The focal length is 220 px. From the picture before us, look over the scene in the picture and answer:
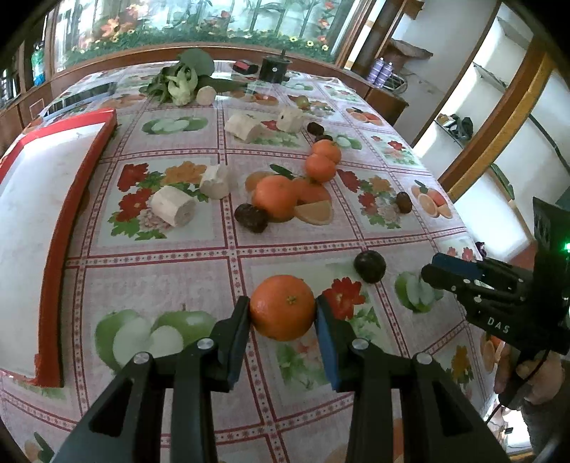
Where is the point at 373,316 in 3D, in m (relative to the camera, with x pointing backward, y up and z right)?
(-0.162, -0.058, 0.075)

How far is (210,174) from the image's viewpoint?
16.2 centimetres

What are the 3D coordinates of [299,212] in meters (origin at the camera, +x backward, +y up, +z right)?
(-0.198, 0.030, 0.016)

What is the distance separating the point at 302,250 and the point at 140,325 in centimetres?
13.3

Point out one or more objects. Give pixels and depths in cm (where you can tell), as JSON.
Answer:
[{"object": "orange", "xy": [283, 306], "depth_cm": 10.2}, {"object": "red tray", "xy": [52, 228]}]

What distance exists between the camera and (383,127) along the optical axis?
0.385 metres

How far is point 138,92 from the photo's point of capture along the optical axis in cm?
25.9

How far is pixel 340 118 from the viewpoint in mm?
361

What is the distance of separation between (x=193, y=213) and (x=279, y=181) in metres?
0.072

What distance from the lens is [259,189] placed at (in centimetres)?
16.7

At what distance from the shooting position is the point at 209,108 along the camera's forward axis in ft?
0.851

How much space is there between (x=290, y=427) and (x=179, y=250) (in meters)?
0.141

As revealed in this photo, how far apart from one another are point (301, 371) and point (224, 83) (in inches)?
17.06

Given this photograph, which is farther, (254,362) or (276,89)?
(276,89)

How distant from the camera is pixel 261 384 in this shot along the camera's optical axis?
4.49 inches

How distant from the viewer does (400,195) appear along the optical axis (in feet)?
0.808

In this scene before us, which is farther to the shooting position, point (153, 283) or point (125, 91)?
point (125, 91)

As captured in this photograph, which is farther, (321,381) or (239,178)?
(239,178)
